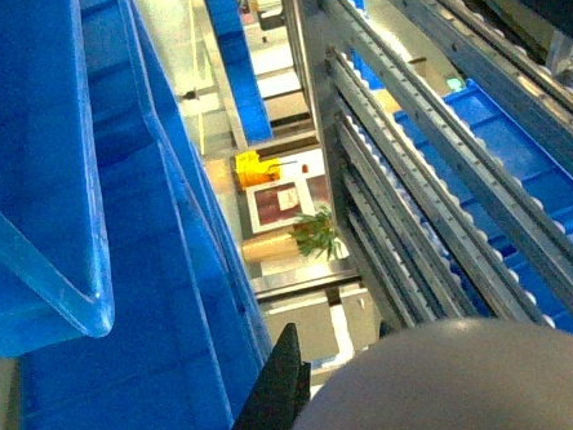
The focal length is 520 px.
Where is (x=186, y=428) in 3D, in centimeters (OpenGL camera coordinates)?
(-7.5, -15.9, -38.4)

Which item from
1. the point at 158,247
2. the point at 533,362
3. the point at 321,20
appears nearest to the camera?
the point at 533,362

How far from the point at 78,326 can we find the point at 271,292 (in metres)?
1.21

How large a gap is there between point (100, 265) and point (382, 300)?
1192 millimetres

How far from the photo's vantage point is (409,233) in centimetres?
96.6

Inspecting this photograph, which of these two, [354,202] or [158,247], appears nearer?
[158,247]

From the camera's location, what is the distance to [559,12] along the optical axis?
0.40 meters

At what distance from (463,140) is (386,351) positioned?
558mm

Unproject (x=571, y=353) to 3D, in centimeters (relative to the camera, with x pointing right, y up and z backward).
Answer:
(4.1, -2.0, -7.3)

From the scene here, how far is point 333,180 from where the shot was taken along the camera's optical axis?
50.53 inches

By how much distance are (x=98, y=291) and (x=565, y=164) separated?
38.5 cm

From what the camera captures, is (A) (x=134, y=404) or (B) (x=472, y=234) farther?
(B) (x=472, y=234)

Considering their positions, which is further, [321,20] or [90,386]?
[321,20]

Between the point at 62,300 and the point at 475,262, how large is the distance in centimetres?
61.8

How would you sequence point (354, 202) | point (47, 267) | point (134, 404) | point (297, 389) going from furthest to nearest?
point (354, 202)
point (134, 404)
point (47, 267)
point (297, 389)

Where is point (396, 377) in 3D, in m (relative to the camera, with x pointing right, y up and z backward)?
(0.016, -0.024, -0.075)

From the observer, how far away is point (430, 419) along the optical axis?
0.07m

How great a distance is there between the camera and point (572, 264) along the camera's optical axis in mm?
467

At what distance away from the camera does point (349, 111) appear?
3.592 ft

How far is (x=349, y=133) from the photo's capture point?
44.34 inches

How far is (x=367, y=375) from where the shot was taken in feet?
0.26

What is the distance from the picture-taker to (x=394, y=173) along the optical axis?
0.97 metres

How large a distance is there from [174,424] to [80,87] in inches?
9.96
